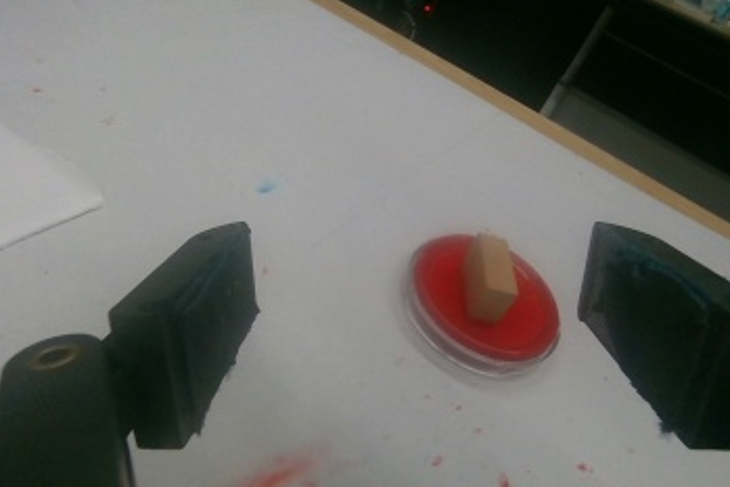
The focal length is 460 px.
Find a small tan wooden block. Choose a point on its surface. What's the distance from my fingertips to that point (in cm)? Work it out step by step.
Where the fingertips would meet: at (418, 262), depth ≈ 11.2 cm
Small tan wooden block: at (488, 274), depth ≈ 19.6 cm
Ahead = object depth − fingertip depth = 19.6 − 11.2 = 8.4 cm
Right of the fingertips ≈ 3.7 cm
Down from the fingertips ≈ 1.0 cm
Total distance = √(ahead² + right² + down²) = √(8.4² + 3.7² + 1.0²) = 9.2 cm
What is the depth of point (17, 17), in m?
0.296
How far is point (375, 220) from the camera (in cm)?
25.9
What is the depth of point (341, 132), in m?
0.315
